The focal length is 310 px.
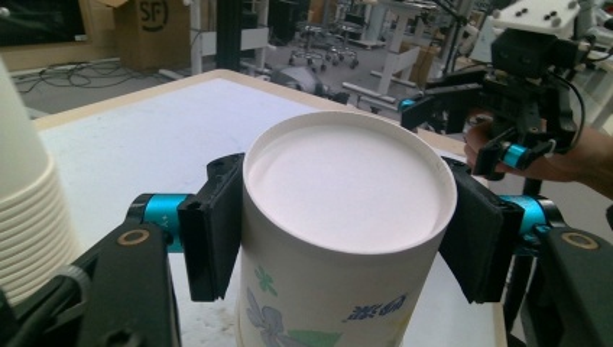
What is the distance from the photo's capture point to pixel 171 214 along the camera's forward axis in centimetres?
7.7

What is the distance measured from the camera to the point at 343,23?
12.380ft

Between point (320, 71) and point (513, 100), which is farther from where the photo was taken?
point (320, 71)

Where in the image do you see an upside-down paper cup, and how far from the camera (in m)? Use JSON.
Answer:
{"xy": [340, 217], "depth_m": 0.069}

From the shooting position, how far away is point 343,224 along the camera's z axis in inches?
2.66

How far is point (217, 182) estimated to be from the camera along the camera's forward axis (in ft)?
0.26

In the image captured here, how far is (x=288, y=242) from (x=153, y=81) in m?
2.53

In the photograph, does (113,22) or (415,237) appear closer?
(415,237)

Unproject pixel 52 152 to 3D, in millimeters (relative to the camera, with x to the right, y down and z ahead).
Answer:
(-273, -22, 334)

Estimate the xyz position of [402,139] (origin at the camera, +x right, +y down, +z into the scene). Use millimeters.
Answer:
(27, -9, 88)

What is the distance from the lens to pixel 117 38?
90.98 inches

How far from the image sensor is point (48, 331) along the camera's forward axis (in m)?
0.06

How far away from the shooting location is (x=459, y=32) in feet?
4.95

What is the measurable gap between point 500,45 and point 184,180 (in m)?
0.32

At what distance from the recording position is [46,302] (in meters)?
0.06

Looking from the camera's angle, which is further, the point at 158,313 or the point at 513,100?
the point at 513,100

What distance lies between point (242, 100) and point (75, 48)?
8.035ft
